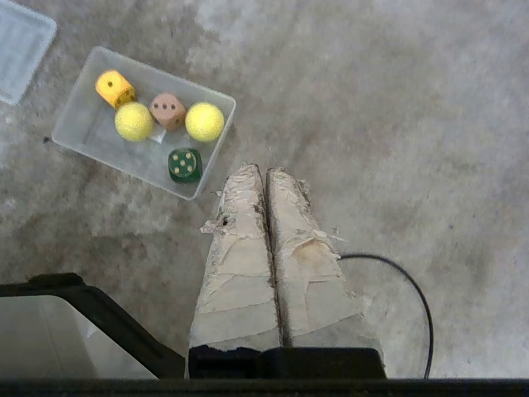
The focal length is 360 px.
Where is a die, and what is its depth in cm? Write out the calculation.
Position in the image: (168, 111)
Edge pixels: (155, 97), (182, 125)
Apparent span = √((182 − 155)² + (125 − 97)²) = 39 px
True span ≈ 6.4 cm
Distance from the camera = focal length × true span / apparent span = 360 × 6.4 / 39 = 59.1 cm
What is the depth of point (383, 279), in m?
0.592
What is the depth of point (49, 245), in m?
0.644
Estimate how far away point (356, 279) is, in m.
0.597
